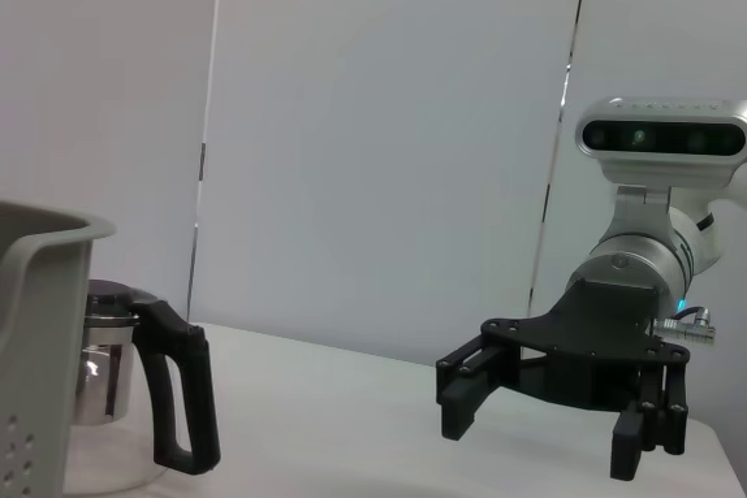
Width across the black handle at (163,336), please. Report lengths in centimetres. Around 4.1 centimetres across.
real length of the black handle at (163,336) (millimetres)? Approximately 108 millimetres.
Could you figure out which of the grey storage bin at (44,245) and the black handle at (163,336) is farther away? My answer is the black handle.
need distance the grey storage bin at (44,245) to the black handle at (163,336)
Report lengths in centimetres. About 23.2 centimetres, straight-line.
